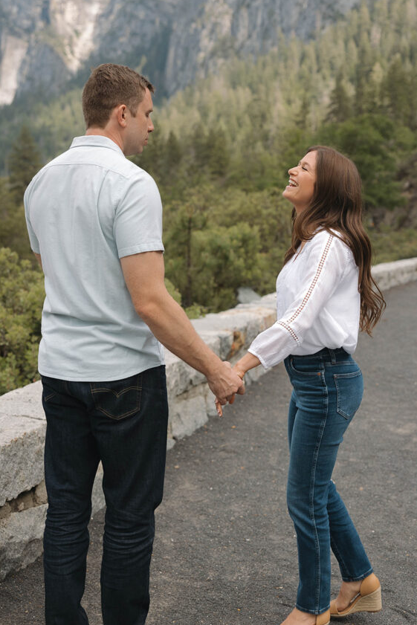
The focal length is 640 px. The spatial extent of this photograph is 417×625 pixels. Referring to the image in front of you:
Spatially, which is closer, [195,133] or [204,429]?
[204,429]

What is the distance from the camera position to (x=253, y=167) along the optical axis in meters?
59.9

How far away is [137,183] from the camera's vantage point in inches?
86.4

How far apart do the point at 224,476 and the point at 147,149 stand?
55.9 metres

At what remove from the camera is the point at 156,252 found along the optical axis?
7.30 feet

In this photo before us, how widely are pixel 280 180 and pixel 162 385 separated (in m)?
36.1

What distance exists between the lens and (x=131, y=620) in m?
2.48

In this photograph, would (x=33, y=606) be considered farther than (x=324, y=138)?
No

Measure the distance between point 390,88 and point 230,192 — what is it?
51224 millimetres

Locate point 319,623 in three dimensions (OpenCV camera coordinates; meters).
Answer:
(0.48, 1.34, 2.73)

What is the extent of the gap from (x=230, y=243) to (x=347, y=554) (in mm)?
9506

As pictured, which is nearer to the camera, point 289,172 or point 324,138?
point 289,172

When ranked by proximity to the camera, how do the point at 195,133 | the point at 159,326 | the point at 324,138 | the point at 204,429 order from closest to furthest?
the point at 159,326
the point at 204,429
the point at 324,138
the point at 195,133

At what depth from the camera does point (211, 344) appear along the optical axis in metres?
5.89

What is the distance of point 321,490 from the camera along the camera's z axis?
2649 mm

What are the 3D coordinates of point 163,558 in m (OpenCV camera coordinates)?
(-0.24, 1.33, 3.45)

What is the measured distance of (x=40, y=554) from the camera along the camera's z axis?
3.42 metres

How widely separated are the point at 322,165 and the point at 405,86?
70.8 metres

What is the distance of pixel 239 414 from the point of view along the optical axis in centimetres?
592

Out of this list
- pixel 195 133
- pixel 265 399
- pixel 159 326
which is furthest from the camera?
pixel 195 133

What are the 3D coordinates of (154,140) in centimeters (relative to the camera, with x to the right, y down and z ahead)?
(-494, -1589, 5940)

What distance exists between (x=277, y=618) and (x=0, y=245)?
25.2m

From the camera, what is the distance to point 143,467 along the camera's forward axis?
2396mm
